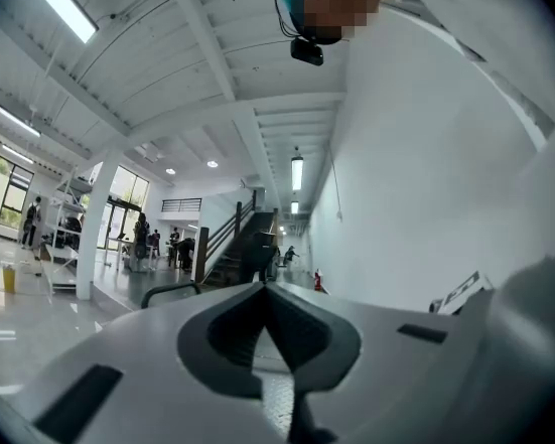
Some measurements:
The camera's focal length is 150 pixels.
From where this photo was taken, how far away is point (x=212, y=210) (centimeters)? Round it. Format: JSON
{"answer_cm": 355}
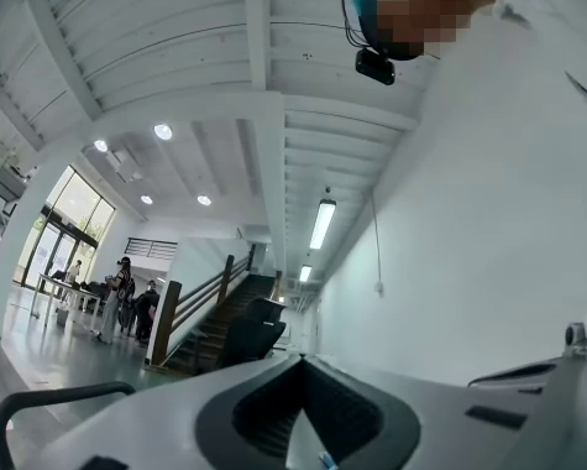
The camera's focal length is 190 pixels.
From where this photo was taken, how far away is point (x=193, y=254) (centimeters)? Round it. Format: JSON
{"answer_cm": 308}
